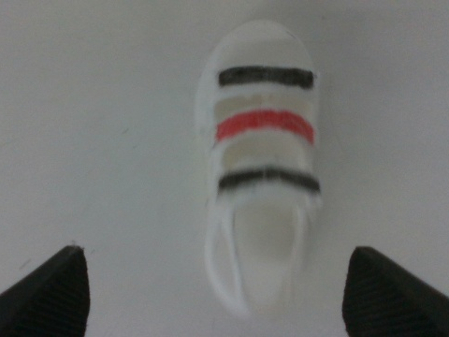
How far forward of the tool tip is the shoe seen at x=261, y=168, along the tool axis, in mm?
55
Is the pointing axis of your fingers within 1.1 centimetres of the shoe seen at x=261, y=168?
No
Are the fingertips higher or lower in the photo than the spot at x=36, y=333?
Higher
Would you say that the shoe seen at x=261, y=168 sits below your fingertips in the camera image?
No
